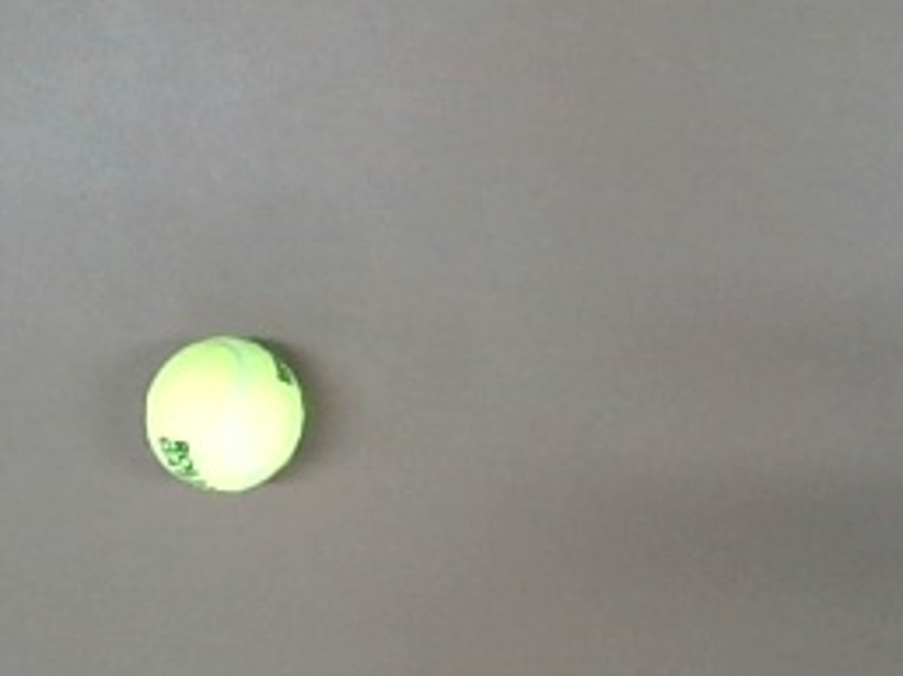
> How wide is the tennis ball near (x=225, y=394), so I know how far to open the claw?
roughly 7 cm
